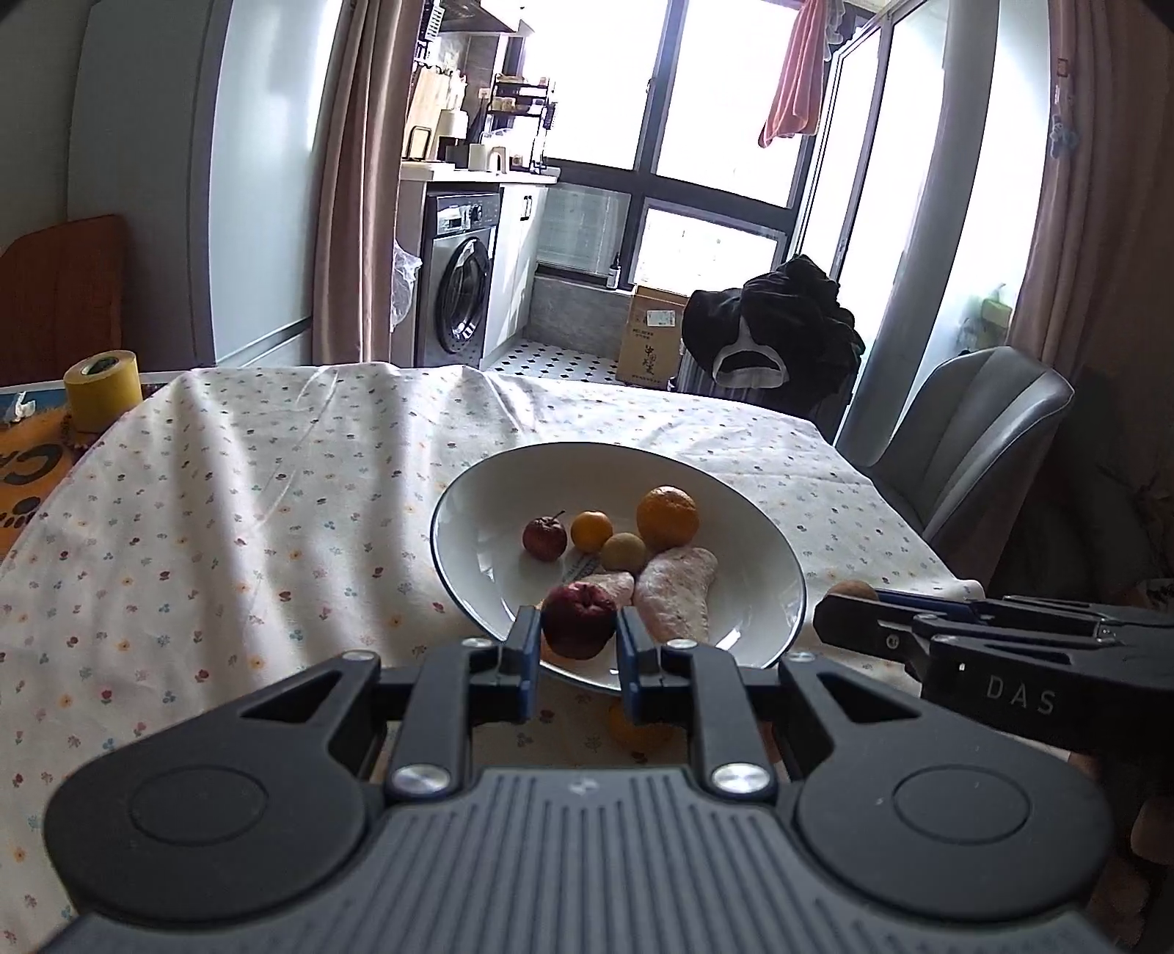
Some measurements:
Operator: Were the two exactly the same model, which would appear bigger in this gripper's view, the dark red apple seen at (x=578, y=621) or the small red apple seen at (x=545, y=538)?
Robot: the dark red apple
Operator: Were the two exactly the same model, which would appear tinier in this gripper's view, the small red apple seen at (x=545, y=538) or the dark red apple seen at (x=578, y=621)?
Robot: the small red apple
